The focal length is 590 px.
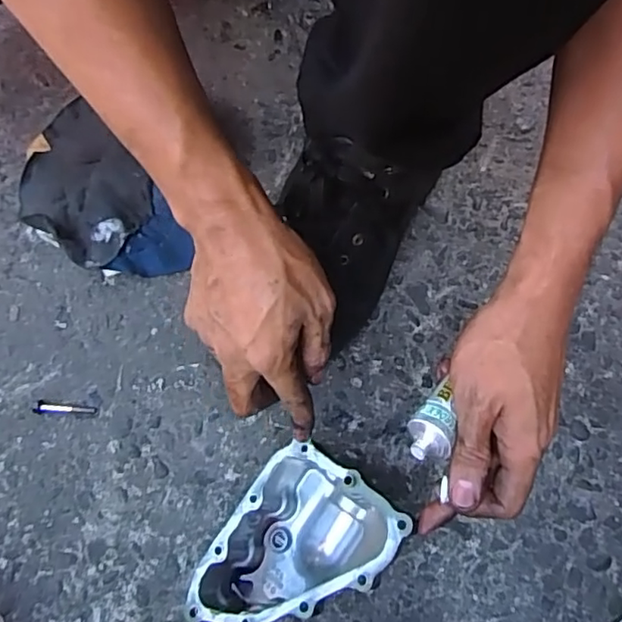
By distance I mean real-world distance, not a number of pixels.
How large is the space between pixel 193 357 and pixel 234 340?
0.157 metres

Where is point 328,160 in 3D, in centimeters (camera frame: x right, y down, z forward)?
(1.2, -10.1, 39.5)

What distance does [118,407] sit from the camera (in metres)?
0.501

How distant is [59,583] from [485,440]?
0.358 m

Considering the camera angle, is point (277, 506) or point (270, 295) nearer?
point (270, 295)

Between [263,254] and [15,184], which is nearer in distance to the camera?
[263,254]

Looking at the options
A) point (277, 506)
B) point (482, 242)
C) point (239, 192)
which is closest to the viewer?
point (239, 192)

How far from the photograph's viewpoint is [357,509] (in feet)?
1.431

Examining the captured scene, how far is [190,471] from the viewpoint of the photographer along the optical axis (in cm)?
48.8

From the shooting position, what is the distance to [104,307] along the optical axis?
51.9 centimetres

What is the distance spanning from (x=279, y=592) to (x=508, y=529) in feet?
0.609

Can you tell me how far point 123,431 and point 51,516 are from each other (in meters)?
0.086

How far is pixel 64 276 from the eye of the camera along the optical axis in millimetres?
527

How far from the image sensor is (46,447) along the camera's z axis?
0.497m

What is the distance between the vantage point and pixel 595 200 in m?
0.307

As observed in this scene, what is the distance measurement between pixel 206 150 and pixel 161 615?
1.177 ft

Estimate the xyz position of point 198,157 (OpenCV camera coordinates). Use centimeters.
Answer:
(-6.1, -8.4, 32.3)

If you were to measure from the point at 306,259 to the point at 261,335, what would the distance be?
0.054 m

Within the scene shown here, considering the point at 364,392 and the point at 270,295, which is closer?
the point at 270,295

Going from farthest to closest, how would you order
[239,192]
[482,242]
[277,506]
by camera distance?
[482,242], [277,506], [239,192]

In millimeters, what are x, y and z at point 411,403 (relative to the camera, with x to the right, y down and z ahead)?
(84, 77, 487)

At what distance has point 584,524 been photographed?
45.8 centimetres

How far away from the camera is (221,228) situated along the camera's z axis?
0.341m
